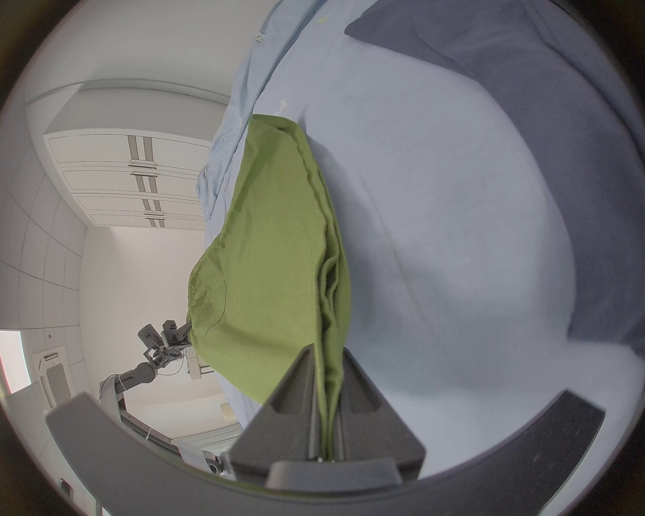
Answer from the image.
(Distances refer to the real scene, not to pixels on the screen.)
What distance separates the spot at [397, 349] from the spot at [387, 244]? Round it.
0.05 m
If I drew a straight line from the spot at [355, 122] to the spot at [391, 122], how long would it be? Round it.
0.03 m
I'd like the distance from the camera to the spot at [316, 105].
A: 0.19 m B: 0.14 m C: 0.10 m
B: 0.14 m
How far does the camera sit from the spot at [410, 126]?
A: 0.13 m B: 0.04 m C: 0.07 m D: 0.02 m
C: 0.07 m
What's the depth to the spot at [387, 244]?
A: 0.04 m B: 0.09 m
B: 0.09 m
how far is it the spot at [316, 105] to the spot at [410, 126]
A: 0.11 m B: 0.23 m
A: 0.11 m
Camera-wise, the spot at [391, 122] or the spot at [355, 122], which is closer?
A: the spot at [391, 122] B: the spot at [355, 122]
A: the spot at [391, 122]
